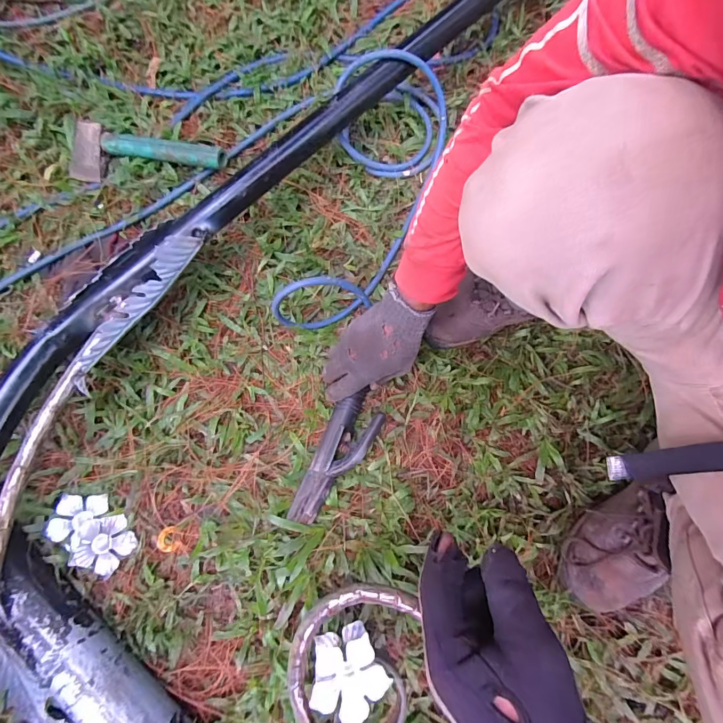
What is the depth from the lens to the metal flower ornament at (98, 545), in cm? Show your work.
Edges: (69, 546), (137, 545)
Actual size across the view ≈ 9.2 cm
Apparent size = √((137 − 69)² + (546 − 545)²) = 68 px
Focal length ≈ 400 px
Distance = focal length × actual size ÷ apparent size = 400 × 9.2 ÷ 68 = 54.1 cm
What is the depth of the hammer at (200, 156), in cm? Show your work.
Edges: (72, 144), (221, 167)
Actual size across the view ≈ 25.1 cm
Apparent size = √((221 − 72)² + (167 − 144)²) = 151 px
Distance = focal length × actual size ÷ apparent size = 400 × 25.1 ÷ 151 = 66.5 cm
